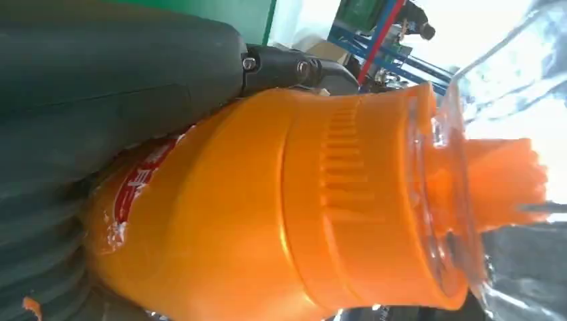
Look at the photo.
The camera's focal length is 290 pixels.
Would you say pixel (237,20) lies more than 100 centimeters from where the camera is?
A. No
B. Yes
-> A. No
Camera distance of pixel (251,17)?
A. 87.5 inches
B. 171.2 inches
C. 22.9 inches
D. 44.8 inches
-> C. 22.9 inches
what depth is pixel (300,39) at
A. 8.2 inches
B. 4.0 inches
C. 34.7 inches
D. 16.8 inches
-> C. 34.7 inches
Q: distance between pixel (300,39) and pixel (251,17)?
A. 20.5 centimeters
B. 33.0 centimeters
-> B. 33.0 centimeters
